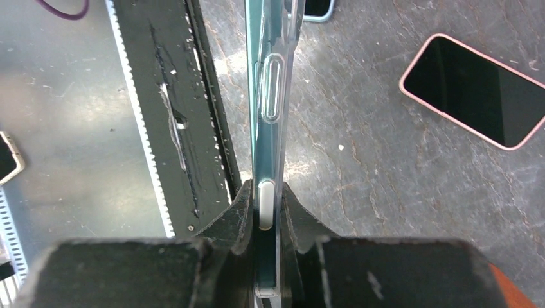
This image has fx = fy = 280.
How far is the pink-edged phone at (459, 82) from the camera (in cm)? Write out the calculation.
Real span ≈ 15.2 cm
Endpoints: (415, 58), (540, 126)
Apparent span = √((540 − 415)² + (126 − 58)²) = 142 px
Depth = focal length × real span ÷ apparent span = 280 × 15.2 ÷ 142 = 30.0 cm
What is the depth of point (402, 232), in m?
0.366
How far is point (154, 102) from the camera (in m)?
0.425
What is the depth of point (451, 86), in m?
0.318
